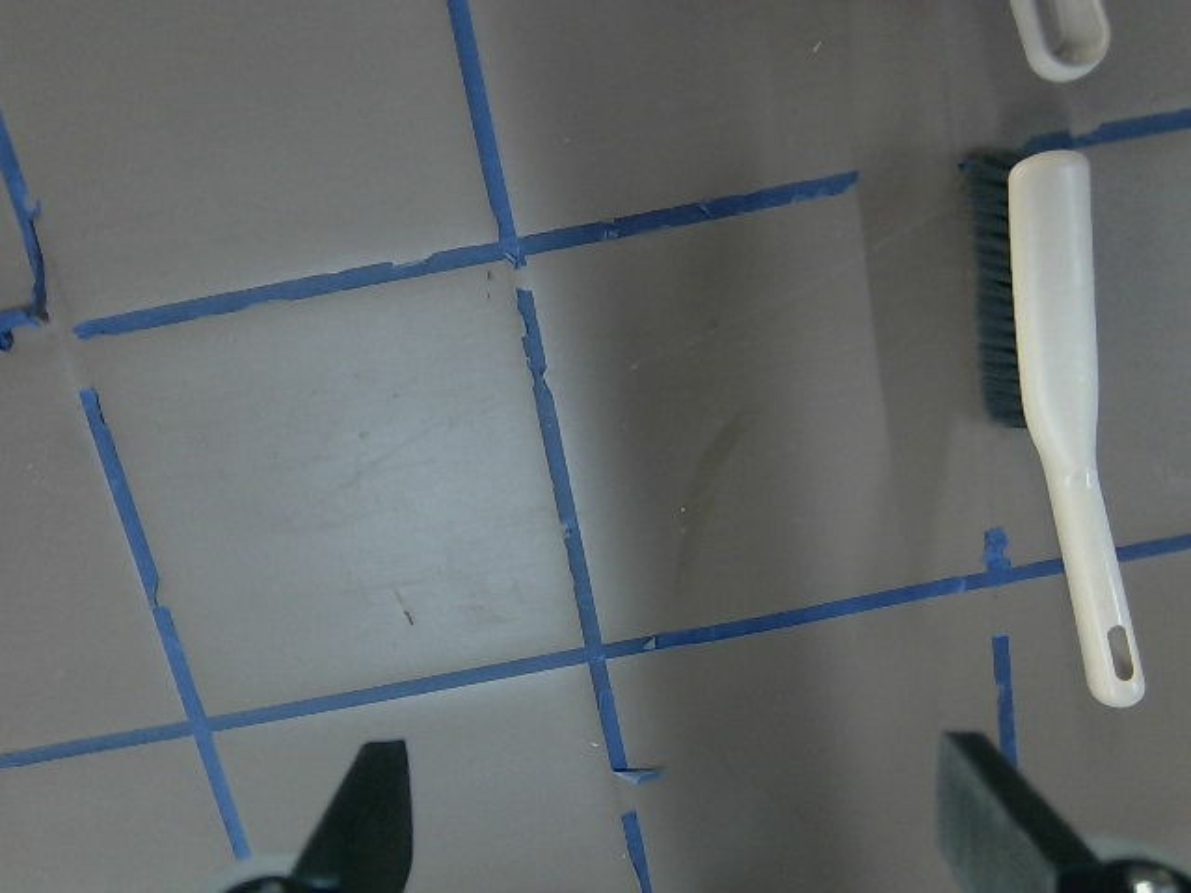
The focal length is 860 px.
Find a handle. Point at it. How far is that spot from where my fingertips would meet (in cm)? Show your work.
Where the fingertips would meet: pixel (667, 758), depth ≈ 16.0 cm
Handle: pixel (1065, 56), depth ≈ 43.1 cm
Ahead = object depth − fingertip depth = 43.1 − 16.0 = 27.1 cm
Right of the fingertips ≈ 22.0 cm
Down from the fingertips ≈ -25.4 cm
Straight-line distance = √(ahead² + right² + down²) = √(27.1² + 22.0² + (-25.4)²) = 43.2 cm
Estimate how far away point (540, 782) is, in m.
0.537
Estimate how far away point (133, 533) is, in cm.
48.7
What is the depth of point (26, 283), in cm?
45.1
